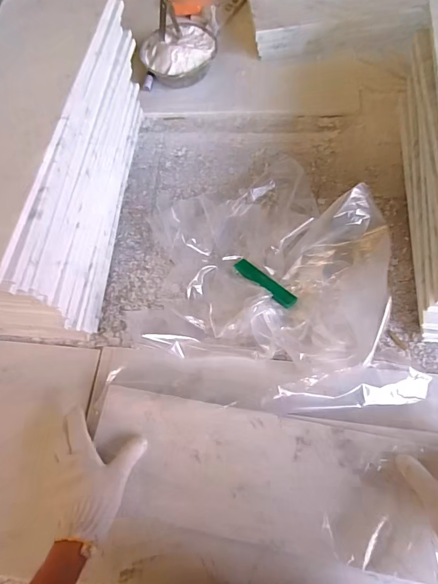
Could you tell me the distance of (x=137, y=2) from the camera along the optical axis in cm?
85.1

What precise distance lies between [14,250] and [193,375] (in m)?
0.279

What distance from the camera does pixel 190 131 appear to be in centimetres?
76.7

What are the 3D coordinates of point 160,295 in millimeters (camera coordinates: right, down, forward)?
(-95, 6, 630)

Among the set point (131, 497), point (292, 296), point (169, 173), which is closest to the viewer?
point (131, 497)

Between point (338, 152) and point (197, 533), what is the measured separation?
2.179 feet

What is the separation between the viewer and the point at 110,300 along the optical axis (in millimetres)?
634

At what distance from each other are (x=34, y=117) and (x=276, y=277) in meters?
0.448

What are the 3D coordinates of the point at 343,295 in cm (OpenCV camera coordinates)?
(18.3, 0.5, 55.2)

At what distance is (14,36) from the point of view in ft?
1.822

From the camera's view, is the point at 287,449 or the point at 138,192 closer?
the point at 287,449

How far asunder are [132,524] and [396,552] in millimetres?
316

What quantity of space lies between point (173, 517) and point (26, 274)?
0.341 metres

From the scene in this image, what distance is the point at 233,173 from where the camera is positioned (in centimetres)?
71.1

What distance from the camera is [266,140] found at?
73.3 cm

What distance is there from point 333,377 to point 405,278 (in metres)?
0.225

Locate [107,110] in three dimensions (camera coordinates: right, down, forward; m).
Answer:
(-0.168, -0.273, 0.597)

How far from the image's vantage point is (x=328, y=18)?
0.770m

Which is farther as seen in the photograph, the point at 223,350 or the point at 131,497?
the point at 223,350

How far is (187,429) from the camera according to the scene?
1.629 feet

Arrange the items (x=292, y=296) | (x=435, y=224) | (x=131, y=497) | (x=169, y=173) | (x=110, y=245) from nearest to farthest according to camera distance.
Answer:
(x=131, y=497), (x=435, y=224), (x=292, y=296), (x=110, y=245), (x=169, y=173)

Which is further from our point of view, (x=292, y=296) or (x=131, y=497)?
(x=292, y=296)

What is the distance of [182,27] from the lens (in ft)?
2.679
